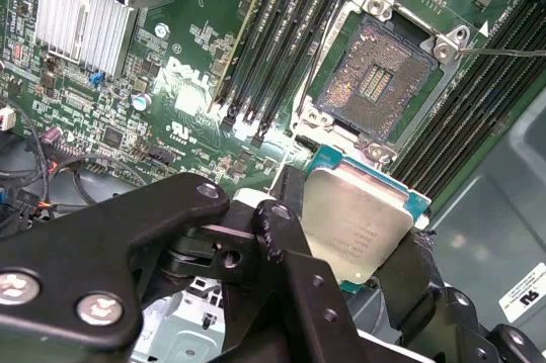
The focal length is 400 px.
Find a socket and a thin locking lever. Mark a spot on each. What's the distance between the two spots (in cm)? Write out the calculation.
Socket: pixel (374, 80), depth ≈ 23.8 cm
Thin locking lever: pixel (512, 52), depth ≈ 21.8 cm
Gap across the image ≈ 7.4 cm
Depth gap = 23.8 − 21.8 = 2.0 cm
Distance = √(gap across the image² + depth gap²) = √(7.4² + 2.0²) = 7.7 cm
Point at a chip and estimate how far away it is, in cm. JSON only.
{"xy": [357, 228], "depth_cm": 14.7}
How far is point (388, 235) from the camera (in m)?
0.149
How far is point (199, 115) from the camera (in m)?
0.254
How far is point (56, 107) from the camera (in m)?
0.250
